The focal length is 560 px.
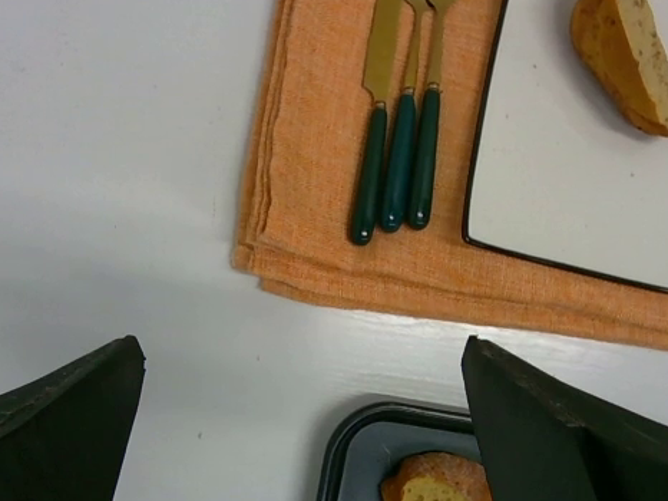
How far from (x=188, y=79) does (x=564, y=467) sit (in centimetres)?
31.4

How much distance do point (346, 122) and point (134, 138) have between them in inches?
5.00

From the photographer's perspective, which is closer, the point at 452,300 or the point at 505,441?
the point at 505,441

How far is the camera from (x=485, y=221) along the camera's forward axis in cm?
32.8

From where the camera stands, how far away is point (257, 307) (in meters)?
0.338

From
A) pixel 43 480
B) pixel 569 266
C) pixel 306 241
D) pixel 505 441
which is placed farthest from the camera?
pixel 569 266

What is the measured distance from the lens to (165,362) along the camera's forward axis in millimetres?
331

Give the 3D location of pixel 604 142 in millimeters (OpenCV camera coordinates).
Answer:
(166, -66, 349)

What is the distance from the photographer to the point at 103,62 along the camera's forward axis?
1.107 ft

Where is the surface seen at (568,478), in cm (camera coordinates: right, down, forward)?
(3.7, 3.6, 8.7)

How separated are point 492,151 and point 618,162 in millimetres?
83

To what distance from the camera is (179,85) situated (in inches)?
13.43

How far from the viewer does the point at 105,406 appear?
0.123 m

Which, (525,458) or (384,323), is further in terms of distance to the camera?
(384,323)

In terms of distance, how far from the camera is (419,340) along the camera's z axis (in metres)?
0.347

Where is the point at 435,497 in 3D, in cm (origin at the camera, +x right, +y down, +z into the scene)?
(5.8, 14.3, 31.7)

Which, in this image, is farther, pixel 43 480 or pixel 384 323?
pixel 384 323

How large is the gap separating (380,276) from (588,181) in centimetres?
13.9

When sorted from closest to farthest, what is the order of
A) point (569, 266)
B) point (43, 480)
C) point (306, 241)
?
point (43, 480) < point (306, 241) < point (569, 266)

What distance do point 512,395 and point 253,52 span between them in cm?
29.0

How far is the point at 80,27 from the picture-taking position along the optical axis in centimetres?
33.7

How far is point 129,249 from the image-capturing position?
333 millimetres

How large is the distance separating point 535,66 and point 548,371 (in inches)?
7.40
